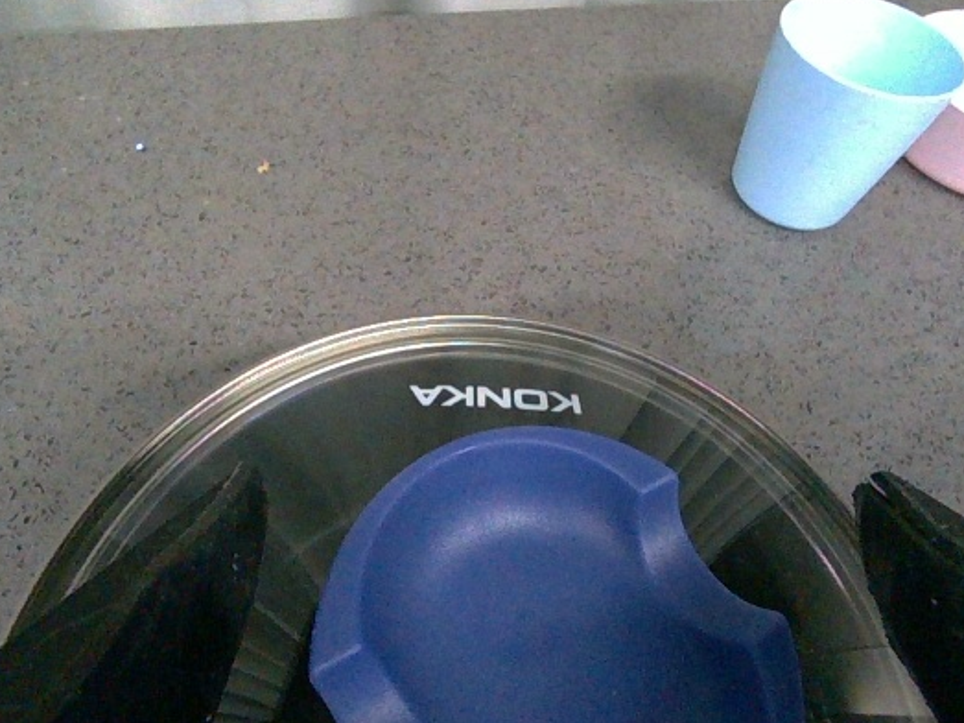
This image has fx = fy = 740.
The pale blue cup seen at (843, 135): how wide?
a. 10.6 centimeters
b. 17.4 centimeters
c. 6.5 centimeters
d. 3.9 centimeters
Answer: c.
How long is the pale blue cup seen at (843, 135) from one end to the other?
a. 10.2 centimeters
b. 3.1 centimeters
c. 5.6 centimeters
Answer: a.
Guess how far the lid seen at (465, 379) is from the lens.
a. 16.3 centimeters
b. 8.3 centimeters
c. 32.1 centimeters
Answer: a.
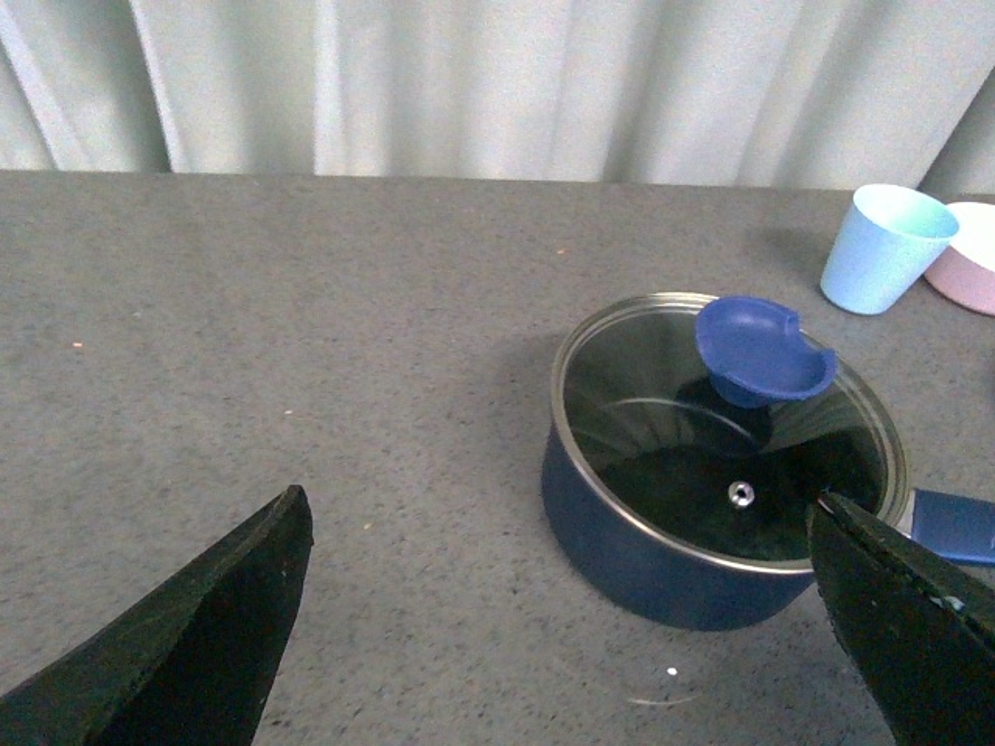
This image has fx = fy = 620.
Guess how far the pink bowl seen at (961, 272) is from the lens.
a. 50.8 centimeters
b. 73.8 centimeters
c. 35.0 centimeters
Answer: a.
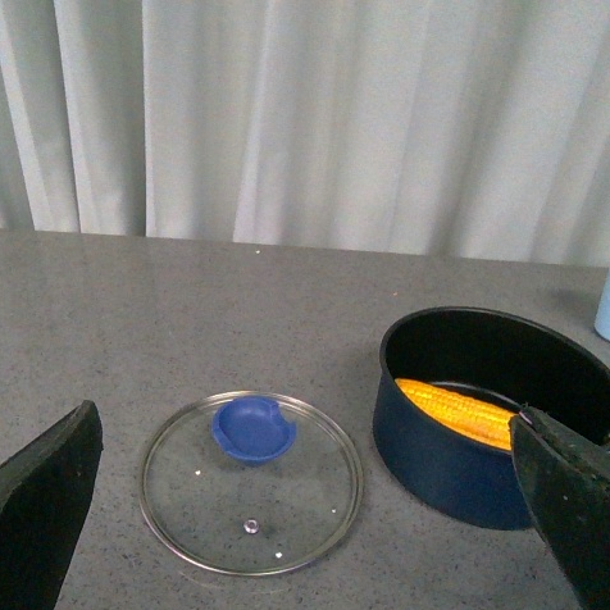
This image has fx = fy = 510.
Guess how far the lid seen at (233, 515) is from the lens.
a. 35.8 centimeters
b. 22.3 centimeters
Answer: a.
